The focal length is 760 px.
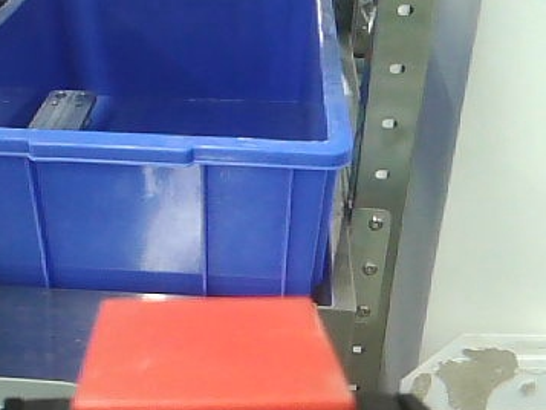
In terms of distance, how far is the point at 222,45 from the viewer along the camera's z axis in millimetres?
981

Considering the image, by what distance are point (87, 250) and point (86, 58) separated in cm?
45.7

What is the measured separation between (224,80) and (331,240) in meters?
0.383

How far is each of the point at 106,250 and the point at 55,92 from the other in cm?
35.8

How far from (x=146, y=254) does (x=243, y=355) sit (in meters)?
0.529

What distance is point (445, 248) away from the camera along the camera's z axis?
0.837m

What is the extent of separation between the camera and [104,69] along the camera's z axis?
1.003 meters

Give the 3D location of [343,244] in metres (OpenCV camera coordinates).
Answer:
(0.064, 0.036, 0.707)

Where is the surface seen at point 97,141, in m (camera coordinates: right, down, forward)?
(-0.128, -0.046, 0.547)

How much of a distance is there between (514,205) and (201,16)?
17.26 inches

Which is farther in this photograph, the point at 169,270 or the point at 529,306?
the point at 529,306

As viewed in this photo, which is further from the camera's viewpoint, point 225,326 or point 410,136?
point 410,136

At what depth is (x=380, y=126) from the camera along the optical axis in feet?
2.317

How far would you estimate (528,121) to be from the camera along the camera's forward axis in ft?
2.587

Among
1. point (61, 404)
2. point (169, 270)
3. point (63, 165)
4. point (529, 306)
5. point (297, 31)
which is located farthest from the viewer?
point (297, 31)

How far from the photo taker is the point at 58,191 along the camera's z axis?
1.903ft

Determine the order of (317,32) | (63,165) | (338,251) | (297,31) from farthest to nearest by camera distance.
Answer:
(297,31) > (317,32) > (338,251) > (63,165)

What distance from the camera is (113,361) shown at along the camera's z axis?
0.090m

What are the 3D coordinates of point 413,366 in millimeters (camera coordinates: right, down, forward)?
(162, 188, 896)

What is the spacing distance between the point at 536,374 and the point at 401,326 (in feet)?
0.512

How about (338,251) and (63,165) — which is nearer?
(63,165)

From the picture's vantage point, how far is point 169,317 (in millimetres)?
109

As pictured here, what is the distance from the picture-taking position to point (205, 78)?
100.6cm
